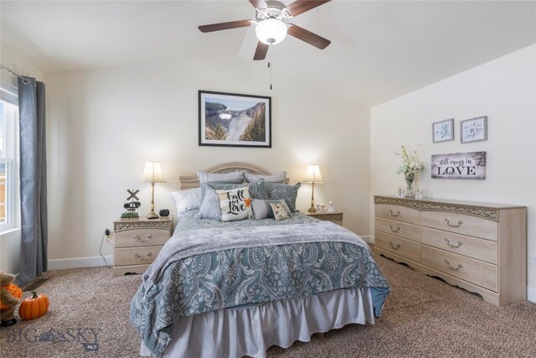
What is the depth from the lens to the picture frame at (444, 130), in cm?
318.4
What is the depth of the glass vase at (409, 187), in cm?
350.4
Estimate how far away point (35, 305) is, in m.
2.06
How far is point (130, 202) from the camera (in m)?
3.19
